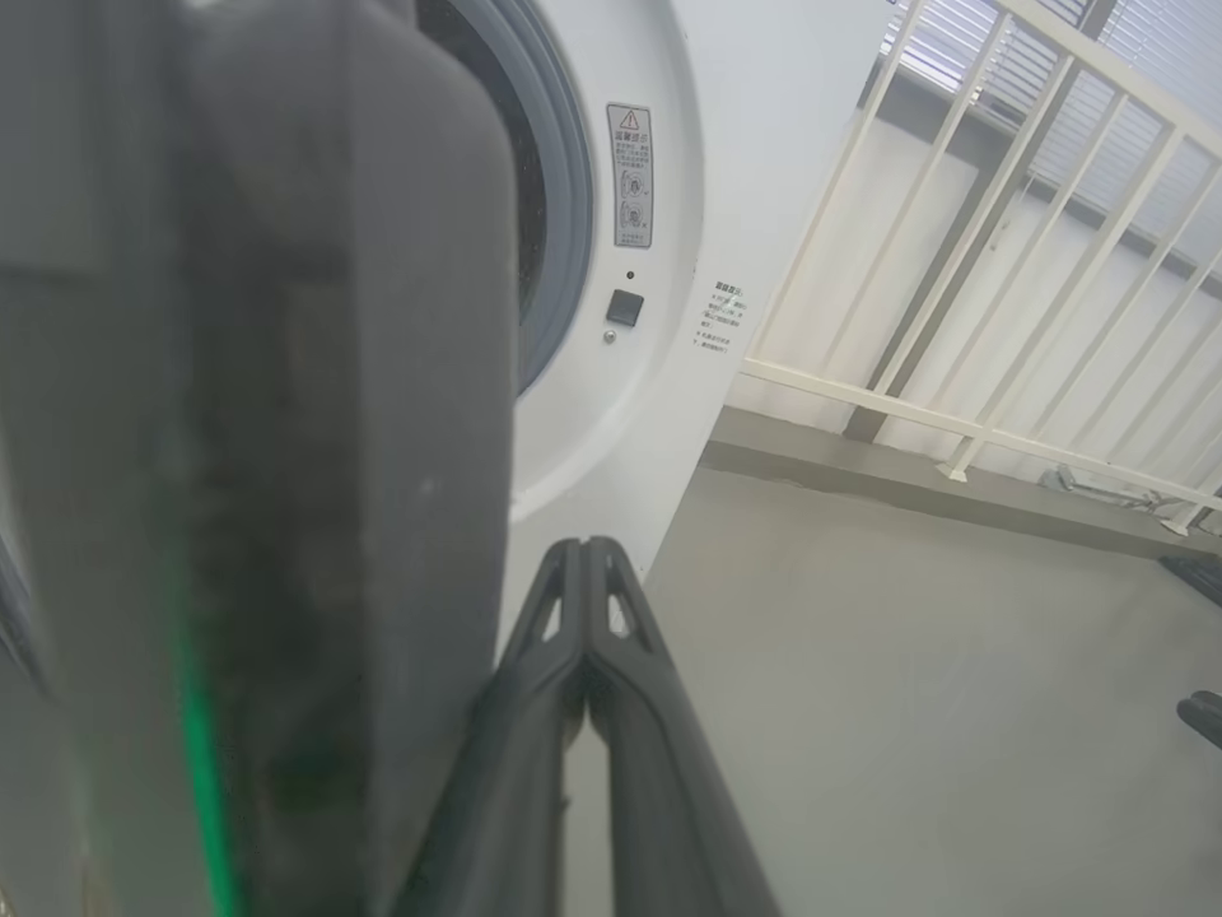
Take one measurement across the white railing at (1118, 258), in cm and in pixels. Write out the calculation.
True size ≈ 73.0 cm
Opposite edges: (1023, 452), (1192, 111)
Size in the image = √((1192 - 1023)² + (452 - 111)²) = 381 px
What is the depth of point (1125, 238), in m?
1.22
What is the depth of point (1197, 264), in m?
1.25
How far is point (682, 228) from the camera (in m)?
0.39
